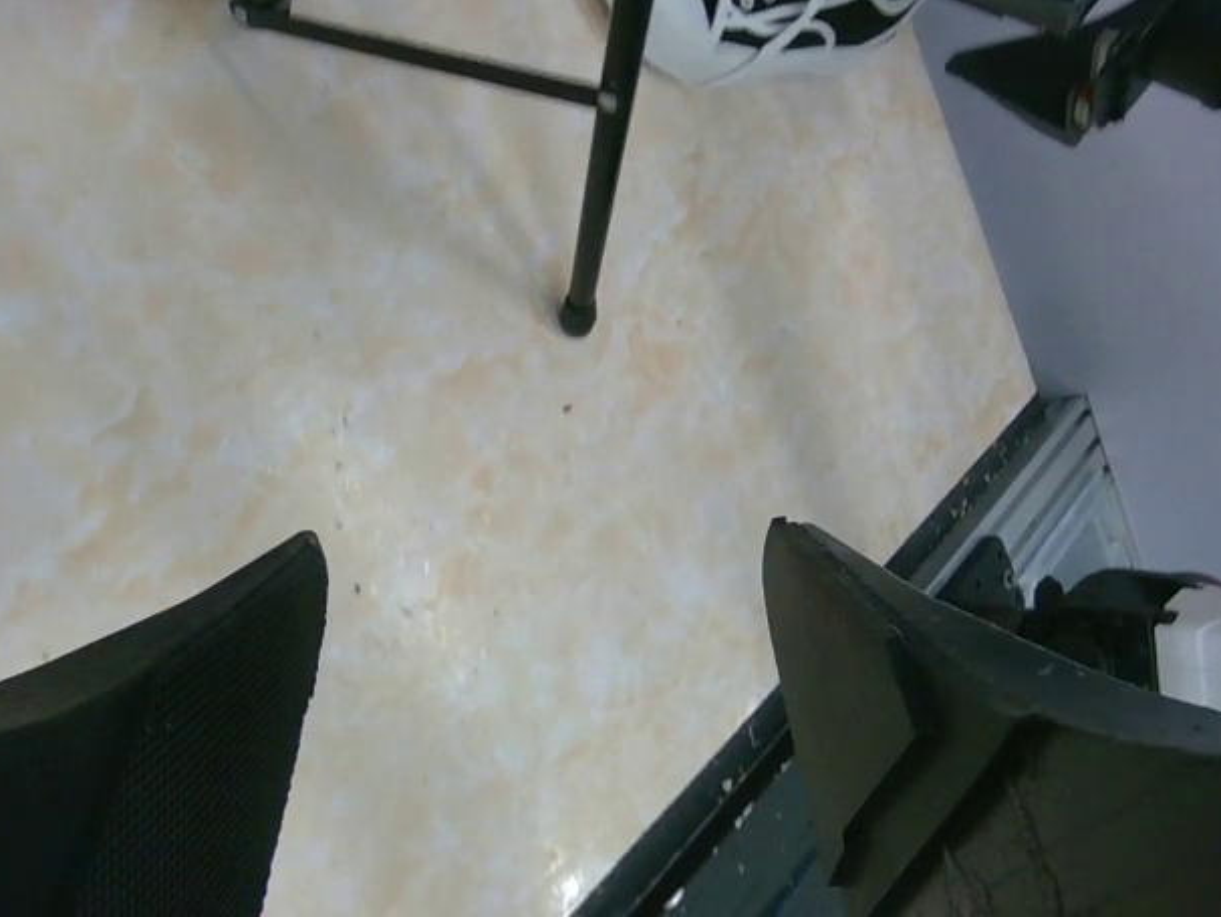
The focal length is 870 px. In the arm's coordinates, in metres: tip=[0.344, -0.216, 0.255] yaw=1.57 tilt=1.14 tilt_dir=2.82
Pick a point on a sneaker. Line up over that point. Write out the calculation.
Sneaker: pixel (764, 11)
Spot straight below the gripper: (215, 566)
Gap right in the picture ≈ 0.263 m
Gap up in the picture ≈ 0.315 m
Picture right, in the arm's axes = (cos(yaw), sin(yaw)) = (cos(1.57), sin(1.57)) = (0.001, 1.000)
Picture up, in the arm's axes = (-sin(yaw), cos(yaw)) = (-1.000, 0.001)
Move = gap right × picture right + gap up × picture up = 0.263 × (0.001, 1.000) + 0.315 × (-1.000, 0.001) = (-0.315, 0.263) m
Target = tip + move = (0.344, -0.216) + (-0.315, 0.263) = (0.029, 0.047) m
Length of the move = √((-0.315)² + 0.263²) = 0.410 m
Lined up already (within 0.02 m)? 0.410 ≥ 0.02, so no
